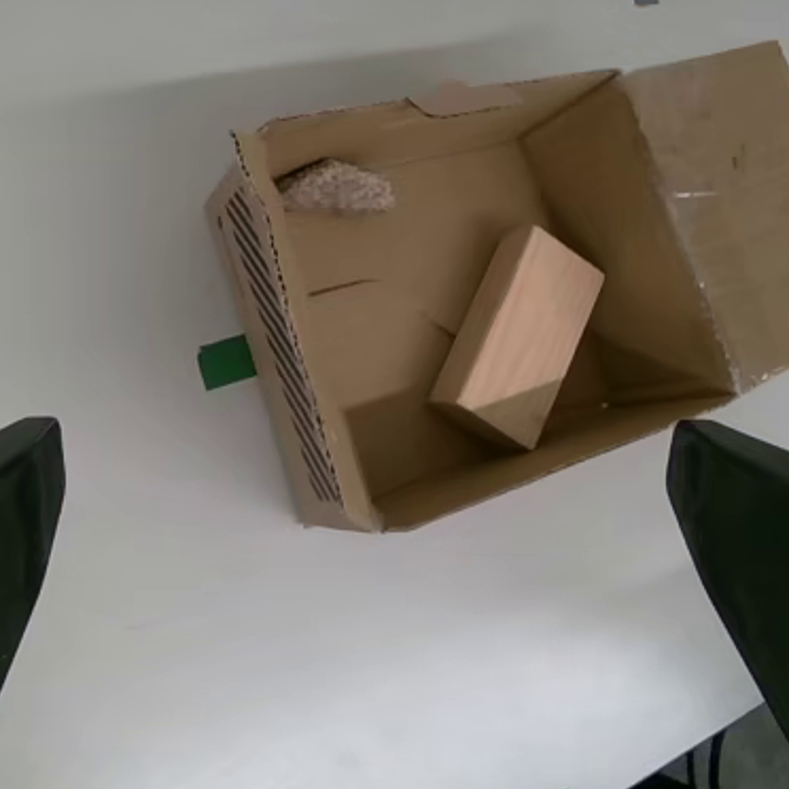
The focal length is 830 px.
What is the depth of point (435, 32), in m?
0.579
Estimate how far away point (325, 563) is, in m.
0.484
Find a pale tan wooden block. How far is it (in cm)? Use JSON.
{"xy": [520, 329], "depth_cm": 49.9}
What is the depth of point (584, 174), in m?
0.529
